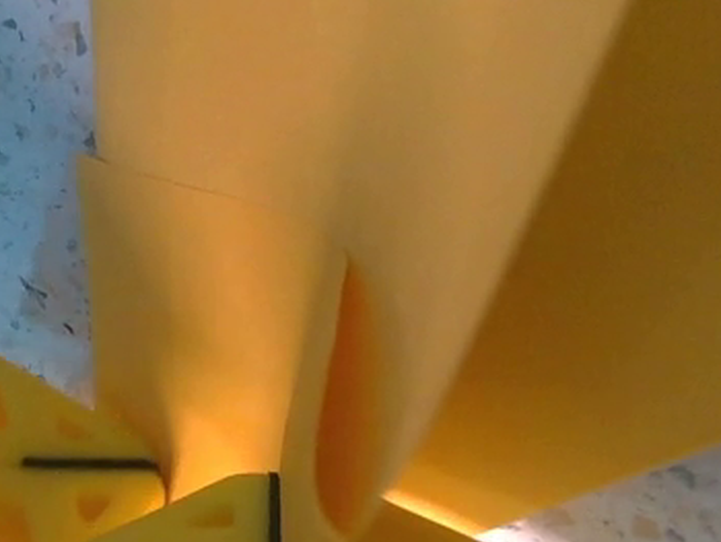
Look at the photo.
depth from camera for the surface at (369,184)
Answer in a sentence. The surface at (369,184) lies at roughly 9.3 cm from the camera.
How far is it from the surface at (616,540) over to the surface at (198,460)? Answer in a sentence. Between the surface at (616,540) and the surface at (198,460), the distance is 5.5 cm.
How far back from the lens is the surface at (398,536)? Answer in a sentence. From where the picture was taken, the surface at (398,536) is about 7.7 cm away.
